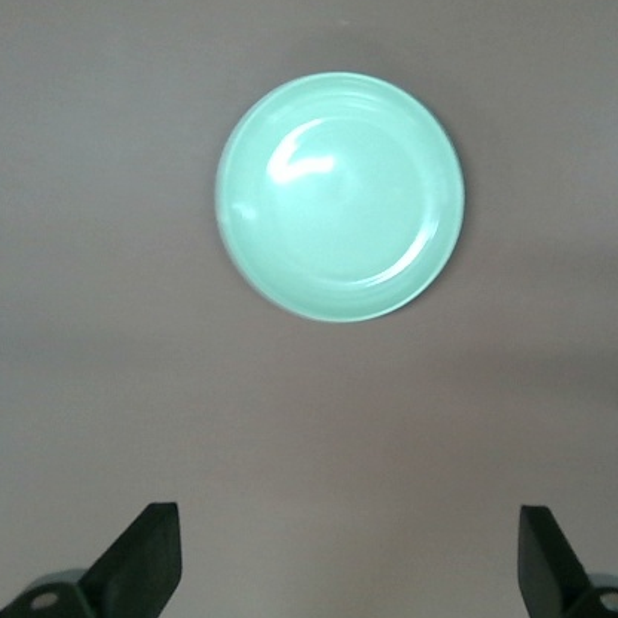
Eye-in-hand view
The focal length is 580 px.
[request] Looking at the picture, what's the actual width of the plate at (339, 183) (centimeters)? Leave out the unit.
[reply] 20.2
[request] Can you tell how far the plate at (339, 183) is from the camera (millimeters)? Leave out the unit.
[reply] 488
